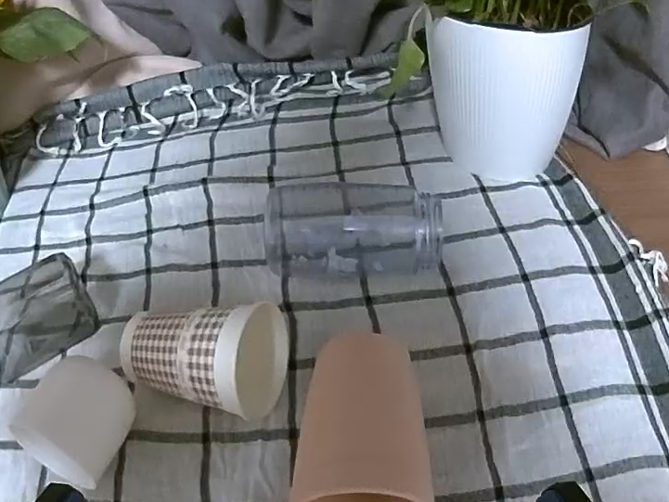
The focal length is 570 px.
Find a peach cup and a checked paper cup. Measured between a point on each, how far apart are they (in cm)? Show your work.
Peach cup: at (364, 443), depth ≈ 27.1 cm
Checked paper cup: at (211, 356), depth ≈ 32.1 cm
Gap across the image ≈ 9.1 cm
Depth gap = 32.1 - 27.1 = 5.0 cm
Total distance = √(gap across the image² + depth gap²) = √(9.1² + 5.0²) = 10.4 cm
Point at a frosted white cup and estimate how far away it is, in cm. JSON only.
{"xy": [76, 419], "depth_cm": 31.1}
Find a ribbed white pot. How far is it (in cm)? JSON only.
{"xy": [508, 99], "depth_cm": 40.8}
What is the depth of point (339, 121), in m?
0.57
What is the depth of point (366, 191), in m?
0.39
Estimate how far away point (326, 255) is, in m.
0.41
